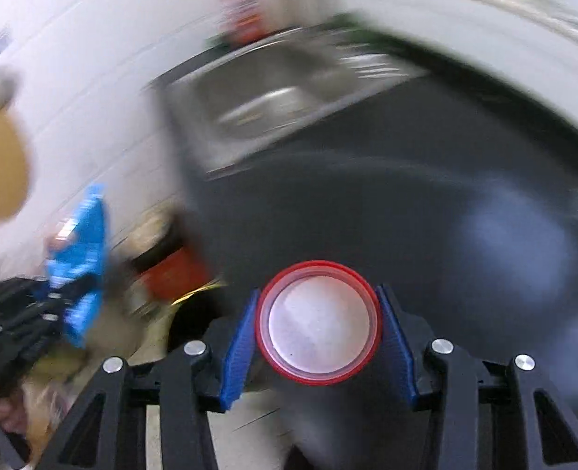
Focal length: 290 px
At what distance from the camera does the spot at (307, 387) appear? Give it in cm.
Maybe 22.1 centimeters.
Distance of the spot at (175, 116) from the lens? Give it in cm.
Depth: 52.3 centimeters.
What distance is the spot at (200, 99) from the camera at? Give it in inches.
Estimated at 22.1 inches.
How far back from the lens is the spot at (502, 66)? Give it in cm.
It's about 29.3 centimeters away.
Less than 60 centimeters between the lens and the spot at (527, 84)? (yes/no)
Yes
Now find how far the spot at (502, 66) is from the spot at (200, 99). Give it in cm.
They're about 58.9 centimeters apart.
